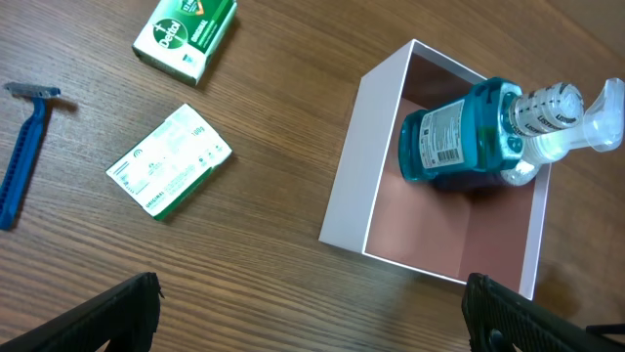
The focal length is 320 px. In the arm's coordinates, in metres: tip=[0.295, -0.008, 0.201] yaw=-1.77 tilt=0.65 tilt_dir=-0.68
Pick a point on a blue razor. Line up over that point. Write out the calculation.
Blue razor: pixel (40, 93)
Spot straight below the gripper: (235, 235)
Error right in the image ≈ -0.153 m
Error up in the image ≈ 0.111 m
Image right, in the arm's axes = (cos(yaw), sin(yaw)) = (cos(-1.77), sin(-1.77)) = (-0.198, -0.980)
Image up, in the arm's axes = (-sin(yaw), cos(yaw)) = (0.980, -0.198)
Move = error right × image right + error up × image up = -0.153 × (-0.198, -0.980) + 0.111 × (0.980, -0.198) = (0.139, 0.128) m
New position = tip + move = (0.295, -0.008) + (0.139, 0.128) = (0.434, 0.120) m
Length of the move = √(0.139² + 0.128²) = 0.189 m
Lined up before the move (within 0.02 m)? 0.189 ≥ 0.02, so no
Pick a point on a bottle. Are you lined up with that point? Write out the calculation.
Bottle: pixel (459, 137)
Spot straight below the gripper: (235, 235)
Error right in the image ≈ 0.178 m
Error up in the image ≈ 0.089 m
Image right, in the arm's axes = (cos(yaw), sin(yaw)) = (cos(-1.77), sin(-1.77)) = (-0.198, -0.980)
Image up, in the arm's axes = (-sin(yaw), cos(yaw)) = (0.980, -0.198)
Move = error right × image right + error up × image up = 0.178 × (-0.198, -0.980) + 0.089 × (0.980, -0.198) = (0.052, -0.192) m
New position = tip + move = (0.295, -0.008) + (0.052, -0.192) = (0.347, -0.200) m
Length of the move = √(0.052² + (-0.192)²) = 0.199 m
Lined up (within 0.02 m)? 0.199 ≥ 0.02, so no
